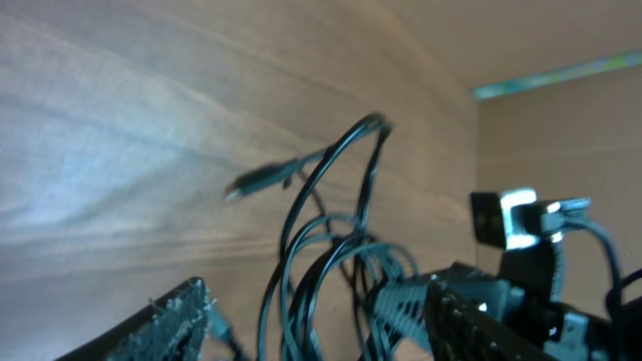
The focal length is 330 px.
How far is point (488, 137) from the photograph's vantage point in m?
1.01

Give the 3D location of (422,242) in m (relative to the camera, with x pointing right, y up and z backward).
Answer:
(0.231, -0.139, -0.745)

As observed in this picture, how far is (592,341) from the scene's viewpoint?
20.4cm

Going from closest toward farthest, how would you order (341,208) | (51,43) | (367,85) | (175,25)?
1. (51,43)
2. (175,25)
3. (341,208)
4. (367,85)

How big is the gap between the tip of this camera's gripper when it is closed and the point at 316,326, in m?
0.45

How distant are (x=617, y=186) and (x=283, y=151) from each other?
0.82 meters

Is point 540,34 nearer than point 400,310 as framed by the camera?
No

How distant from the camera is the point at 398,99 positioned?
2.347 feet

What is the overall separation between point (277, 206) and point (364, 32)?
0.40 meters

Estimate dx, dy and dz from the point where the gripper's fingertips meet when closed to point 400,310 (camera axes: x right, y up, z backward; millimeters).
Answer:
(51, -48, -110)

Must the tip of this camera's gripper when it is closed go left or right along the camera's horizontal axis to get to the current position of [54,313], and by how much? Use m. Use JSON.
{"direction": "left", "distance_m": 0.237}

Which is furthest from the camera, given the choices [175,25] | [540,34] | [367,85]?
[540,34]

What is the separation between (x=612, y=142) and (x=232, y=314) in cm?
95.5

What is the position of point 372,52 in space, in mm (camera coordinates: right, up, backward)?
(102, 260, -656)

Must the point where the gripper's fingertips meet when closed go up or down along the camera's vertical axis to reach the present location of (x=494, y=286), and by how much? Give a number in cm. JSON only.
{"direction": "down", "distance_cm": 3.2}

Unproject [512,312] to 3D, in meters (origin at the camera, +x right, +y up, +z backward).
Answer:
(0.121, -0.083, -0.205)

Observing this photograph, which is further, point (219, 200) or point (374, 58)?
point (374, 58)

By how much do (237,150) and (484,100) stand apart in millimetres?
914

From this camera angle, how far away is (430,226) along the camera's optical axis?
2.546 ft

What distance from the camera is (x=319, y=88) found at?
54.2cm

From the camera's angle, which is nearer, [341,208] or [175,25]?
[175,25]

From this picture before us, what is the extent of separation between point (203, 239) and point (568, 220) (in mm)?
353

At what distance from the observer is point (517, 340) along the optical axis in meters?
0.06

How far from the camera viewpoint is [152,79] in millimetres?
359

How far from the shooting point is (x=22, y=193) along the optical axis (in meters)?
0.28

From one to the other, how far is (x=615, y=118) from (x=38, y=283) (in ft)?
3.72

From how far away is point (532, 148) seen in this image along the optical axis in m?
0.92
